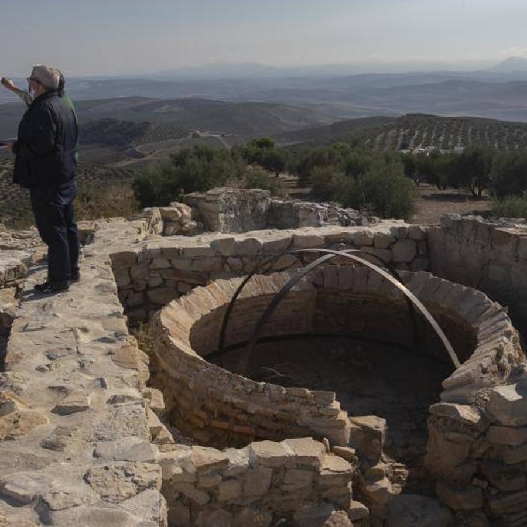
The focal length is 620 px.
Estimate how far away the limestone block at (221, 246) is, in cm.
685.9
